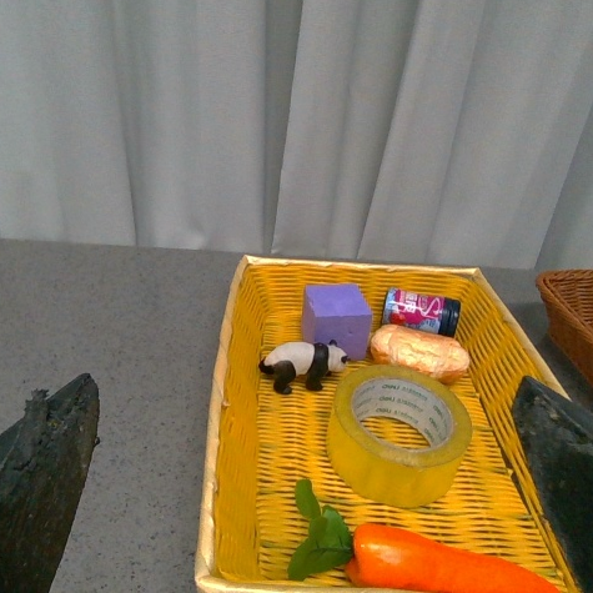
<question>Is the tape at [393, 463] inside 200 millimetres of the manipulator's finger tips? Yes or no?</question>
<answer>no</answer>
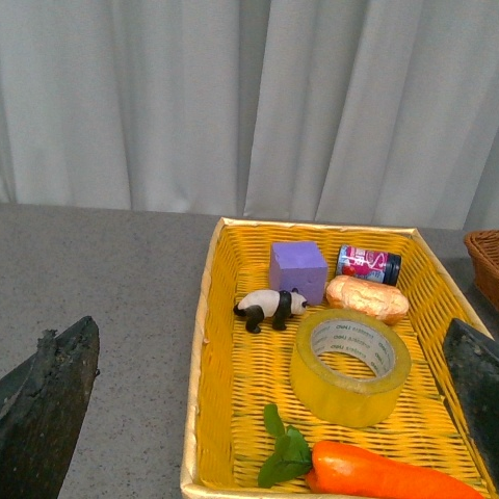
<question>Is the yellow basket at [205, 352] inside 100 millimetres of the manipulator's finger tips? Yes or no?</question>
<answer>no</answer>
